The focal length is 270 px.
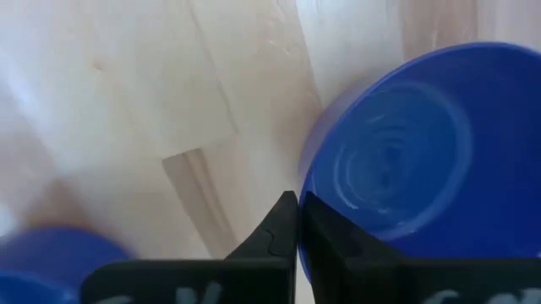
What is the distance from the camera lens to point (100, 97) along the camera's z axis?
126 mm

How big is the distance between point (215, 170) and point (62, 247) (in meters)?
0.08

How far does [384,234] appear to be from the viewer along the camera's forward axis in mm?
153

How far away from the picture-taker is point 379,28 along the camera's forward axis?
0.12 m

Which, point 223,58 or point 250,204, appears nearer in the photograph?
point 223,58

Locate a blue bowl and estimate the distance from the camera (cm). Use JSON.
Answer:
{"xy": [423, 160], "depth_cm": 14.1}

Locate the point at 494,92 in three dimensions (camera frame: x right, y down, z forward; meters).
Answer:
(0.094, -0.026, 0.115)

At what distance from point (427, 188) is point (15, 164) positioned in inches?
8.35

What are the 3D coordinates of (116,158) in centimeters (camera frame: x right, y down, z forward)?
(-7.8, 0.2, 13.7)

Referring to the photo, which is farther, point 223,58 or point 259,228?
point 223,58

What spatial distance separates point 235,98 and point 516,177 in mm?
138

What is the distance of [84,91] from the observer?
4.91 inches

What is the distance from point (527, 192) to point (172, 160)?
170 millimetres

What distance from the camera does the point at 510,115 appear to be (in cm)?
12.0

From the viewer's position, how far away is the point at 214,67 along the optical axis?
0.405 ft

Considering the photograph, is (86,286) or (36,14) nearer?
(86,286)

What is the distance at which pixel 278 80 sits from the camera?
12.7cm

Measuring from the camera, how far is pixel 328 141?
0.428 feet
